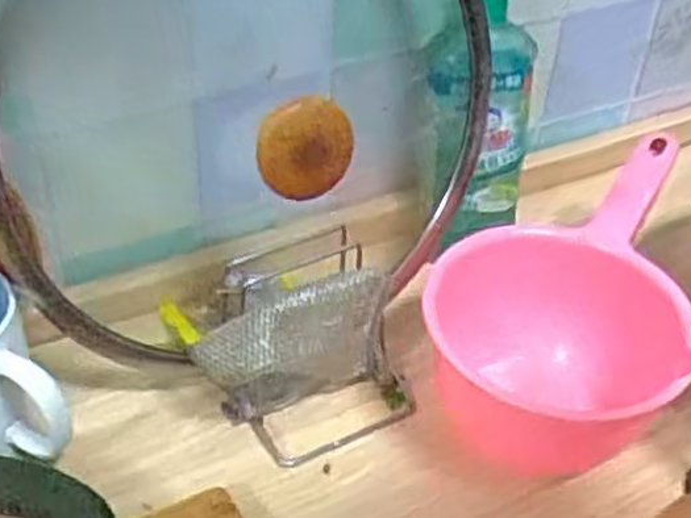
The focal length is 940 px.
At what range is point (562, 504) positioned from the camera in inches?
21.72

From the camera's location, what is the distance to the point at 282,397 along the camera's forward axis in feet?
1.92

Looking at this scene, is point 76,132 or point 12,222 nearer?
point 12,222

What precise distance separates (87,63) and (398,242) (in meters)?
0.28

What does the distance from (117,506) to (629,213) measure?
36.6cm

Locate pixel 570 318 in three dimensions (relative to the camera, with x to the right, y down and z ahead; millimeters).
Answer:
(142, 38, 595)

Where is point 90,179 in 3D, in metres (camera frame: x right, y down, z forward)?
(-0.166, -0.052, 0.608)

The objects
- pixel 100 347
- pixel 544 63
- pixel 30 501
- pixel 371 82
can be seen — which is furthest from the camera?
pixel 544 63

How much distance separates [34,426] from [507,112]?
367 mm

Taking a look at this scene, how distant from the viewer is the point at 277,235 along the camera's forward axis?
0.67 metres

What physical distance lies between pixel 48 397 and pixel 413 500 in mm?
218

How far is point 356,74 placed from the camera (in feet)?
2.06

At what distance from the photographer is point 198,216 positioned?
64.3 centimetres

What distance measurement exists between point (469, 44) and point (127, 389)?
0.32 meters

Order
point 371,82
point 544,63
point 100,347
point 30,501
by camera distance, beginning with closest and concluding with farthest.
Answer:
1. point 30,501
2. point 100,347
3. point 371,82
4. point 544,63

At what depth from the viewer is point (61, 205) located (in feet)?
2.03

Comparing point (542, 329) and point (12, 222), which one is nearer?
point (12, 222)

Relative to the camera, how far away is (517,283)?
23.29 inches

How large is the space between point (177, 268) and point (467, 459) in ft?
0.78

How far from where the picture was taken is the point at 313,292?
1.794 ft

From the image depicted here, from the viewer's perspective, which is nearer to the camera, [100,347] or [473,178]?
[100,347]

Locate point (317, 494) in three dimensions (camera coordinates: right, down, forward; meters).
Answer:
(-0.016, 0.139, 0.551)

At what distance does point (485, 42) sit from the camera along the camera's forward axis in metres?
0.64
